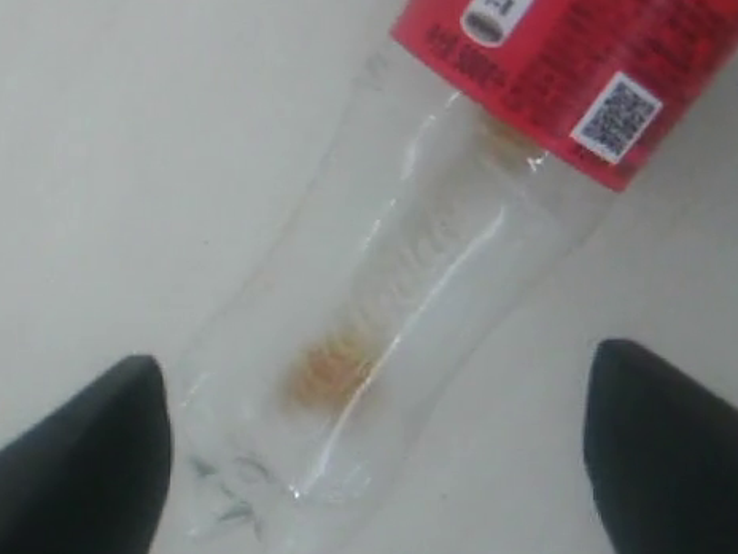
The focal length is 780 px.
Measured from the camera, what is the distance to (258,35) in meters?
0.232

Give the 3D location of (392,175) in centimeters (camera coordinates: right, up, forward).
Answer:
(0.7, 2.9, 22.0)

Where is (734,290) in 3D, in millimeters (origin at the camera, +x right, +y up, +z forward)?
(89, -3, 193)

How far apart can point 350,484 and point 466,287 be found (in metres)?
0.069

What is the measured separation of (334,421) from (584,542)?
0.076 metres

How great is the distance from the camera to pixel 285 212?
233 mm

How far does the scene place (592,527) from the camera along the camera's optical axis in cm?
21.0

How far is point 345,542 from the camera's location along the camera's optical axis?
0.773 feet

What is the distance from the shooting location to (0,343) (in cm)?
27.6

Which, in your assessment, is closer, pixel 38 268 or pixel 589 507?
pixel 589 507

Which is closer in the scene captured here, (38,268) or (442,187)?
(442,187)

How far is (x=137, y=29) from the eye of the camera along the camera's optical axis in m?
0.246

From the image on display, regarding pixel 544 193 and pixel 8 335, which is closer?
pixel 544 193

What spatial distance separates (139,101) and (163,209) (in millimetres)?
35

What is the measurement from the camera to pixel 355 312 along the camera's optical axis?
0.227 m

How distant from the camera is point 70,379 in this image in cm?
26.7
